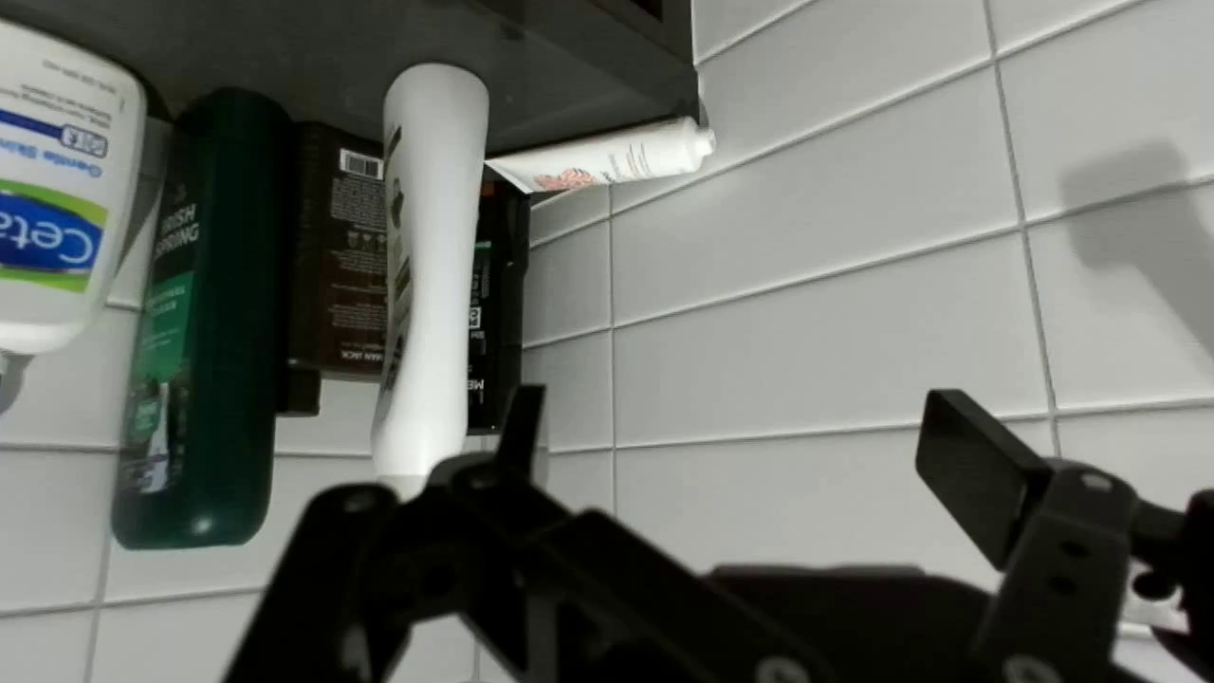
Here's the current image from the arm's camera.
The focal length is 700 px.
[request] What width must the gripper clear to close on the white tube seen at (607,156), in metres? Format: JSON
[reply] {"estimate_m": 0.026}
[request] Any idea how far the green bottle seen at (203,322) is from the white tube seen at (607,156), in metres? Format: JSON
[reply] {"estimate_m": 0.217}
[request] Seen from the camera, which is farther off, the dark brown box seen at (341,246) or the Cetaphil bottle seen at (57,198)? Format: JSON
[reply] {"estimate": "dark brown box"}
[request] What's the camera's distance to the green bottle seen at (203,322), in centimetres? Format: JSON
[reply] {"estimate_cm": 32.1}
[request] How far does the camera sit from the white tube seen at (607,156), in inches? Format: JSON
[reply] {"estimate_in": 15.1}
